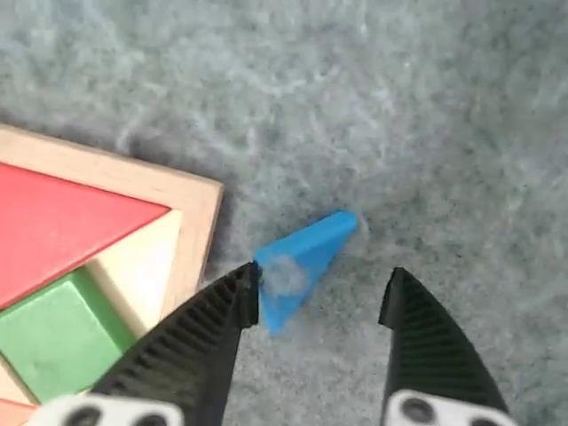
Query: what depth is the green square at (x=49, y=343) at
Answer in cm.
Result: 12.7 cm
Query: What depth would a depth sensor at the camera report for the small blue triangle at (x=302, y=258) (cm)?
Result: 11.8 cm
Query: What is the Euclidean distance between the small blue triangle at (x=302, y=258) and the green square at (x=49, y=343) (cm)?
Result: 8.4 cm
